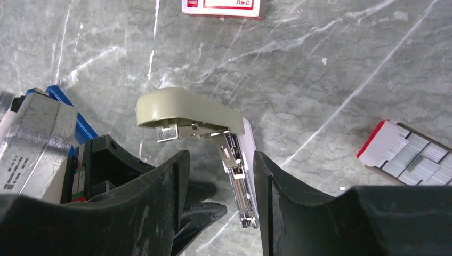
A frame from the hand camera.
Relative to my fingers, the grey-green stapler at pixel column 184, row 109 is on my left.
